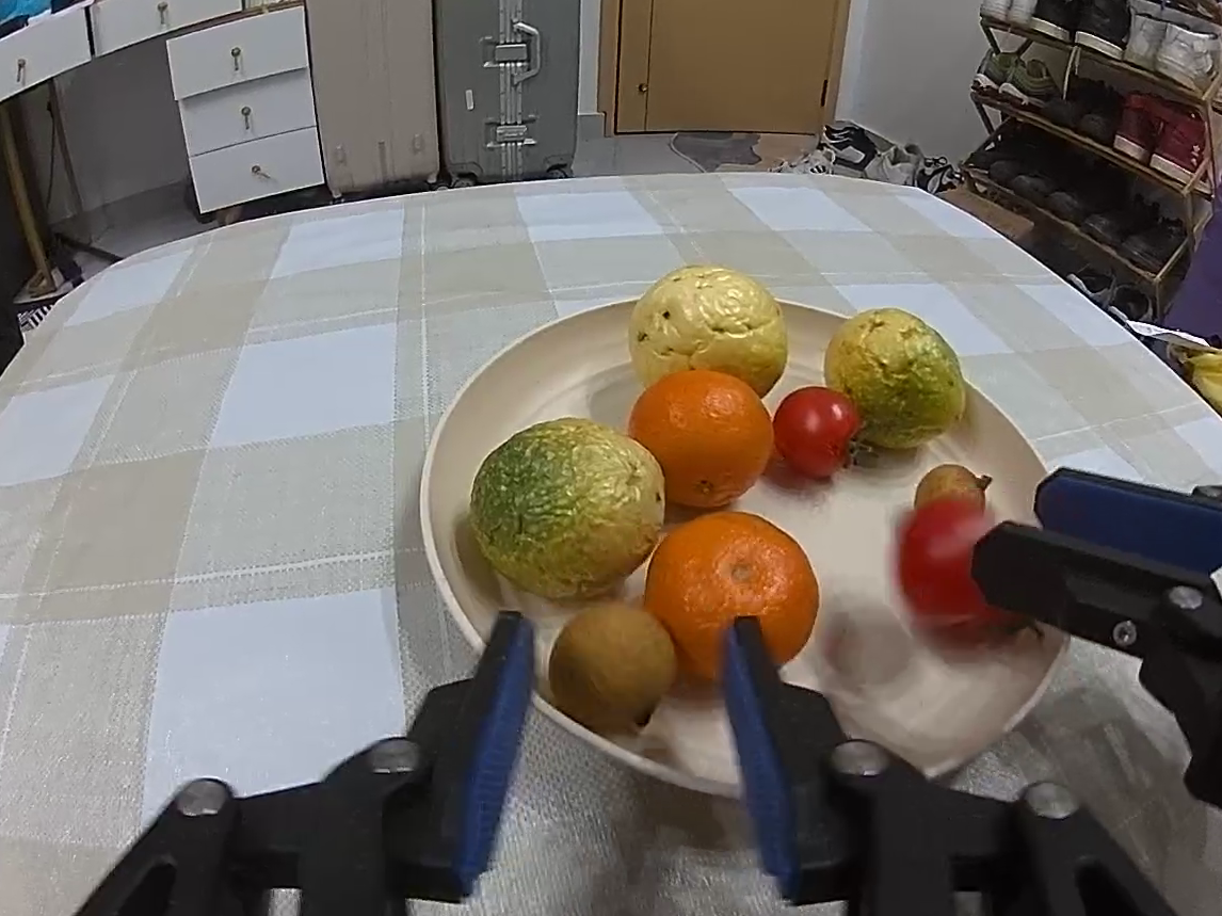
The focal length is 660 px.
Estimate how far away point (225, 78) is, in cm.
109.9
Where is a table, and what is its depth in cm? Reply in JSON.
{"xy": [219, 455], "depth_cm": 21.0}
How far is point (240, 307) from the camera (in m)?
0.288
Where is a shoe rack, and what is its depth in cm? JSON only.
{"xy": [1103, 82], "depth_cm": 103.4}
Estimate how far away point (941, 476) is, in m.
0.185
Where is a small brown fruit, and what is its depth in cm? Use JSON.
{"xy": [613, 669], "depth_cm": 12.6}
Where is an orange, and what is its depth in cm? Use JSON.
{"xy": [730, 594], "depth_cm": 13.6}
